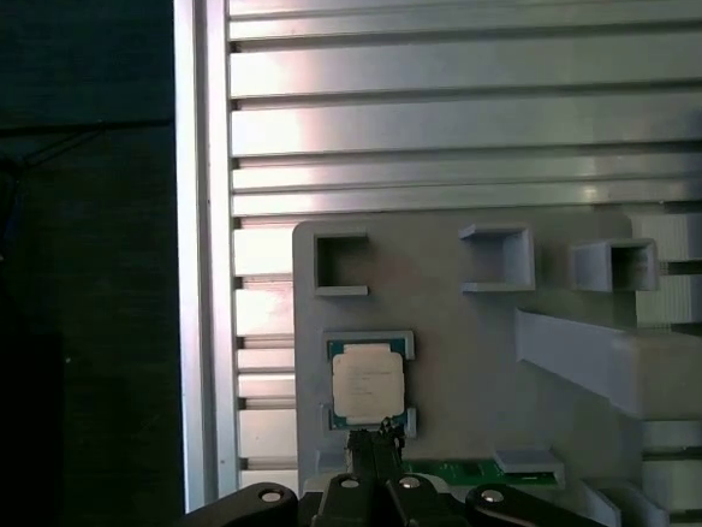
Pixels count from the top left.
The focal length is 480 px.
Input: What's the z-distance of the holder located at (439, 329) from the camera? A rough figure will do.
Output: 31 cm
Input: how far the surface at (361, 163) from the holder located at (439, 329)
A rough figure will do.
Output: 12 cm
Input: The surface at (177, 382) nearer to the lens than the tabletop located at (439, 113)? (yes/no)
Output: no
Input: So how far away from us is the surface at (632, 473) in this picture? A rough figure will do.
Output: 30 cm
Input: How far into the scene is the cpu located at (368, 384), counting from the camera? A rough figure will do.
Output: 29 cm
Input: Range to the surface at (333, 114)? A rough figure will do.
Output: 32 cm
